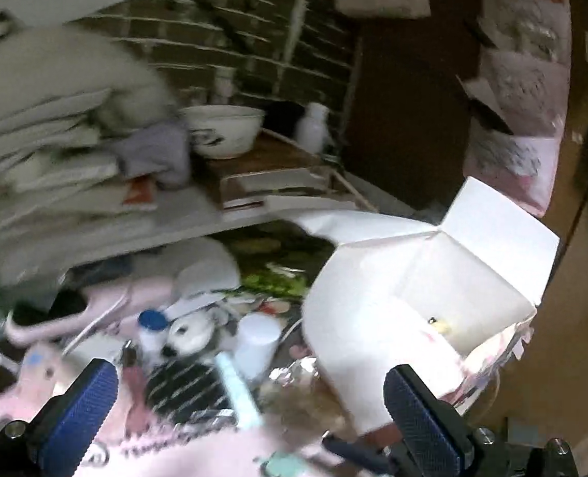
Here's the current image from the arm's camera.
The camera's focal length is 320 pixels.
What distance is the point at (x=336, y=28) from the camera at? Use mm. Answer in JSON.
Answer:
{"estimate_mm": 715}
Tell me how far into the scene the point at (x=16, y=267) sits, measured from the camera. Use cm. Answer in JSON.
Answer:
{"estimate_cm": 22.8}
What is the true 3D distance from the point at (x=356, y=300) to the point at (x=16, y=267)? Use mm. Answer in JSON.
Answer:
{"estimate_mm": 321}
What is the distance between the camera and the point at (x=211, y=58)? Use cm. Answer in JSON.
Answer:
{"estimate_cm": 58.1}
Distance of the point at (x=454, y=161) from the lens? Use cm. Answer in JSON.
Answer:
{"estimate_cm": 57.9}
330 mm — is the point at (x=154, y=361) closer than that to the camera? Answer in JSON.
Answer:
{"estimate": true}
